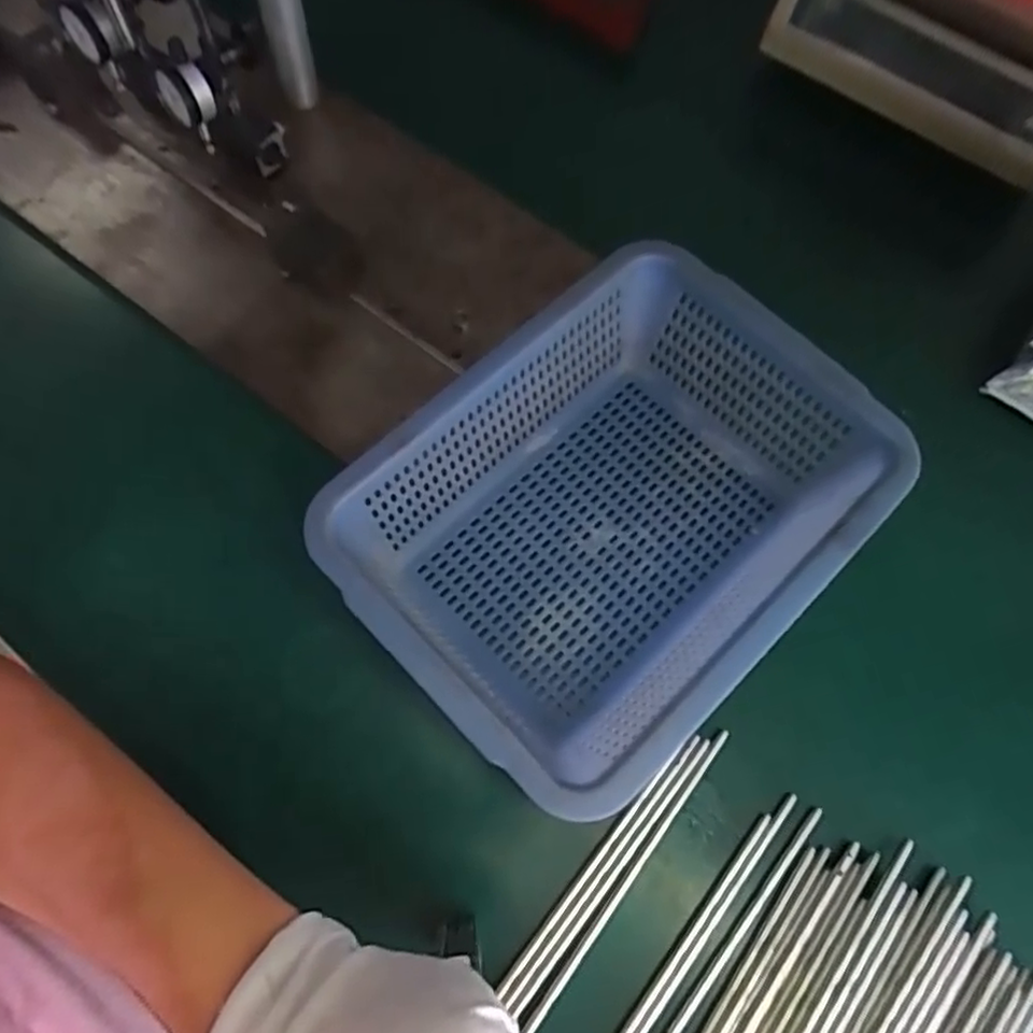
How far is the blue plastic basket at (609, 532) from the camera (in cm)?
45.2
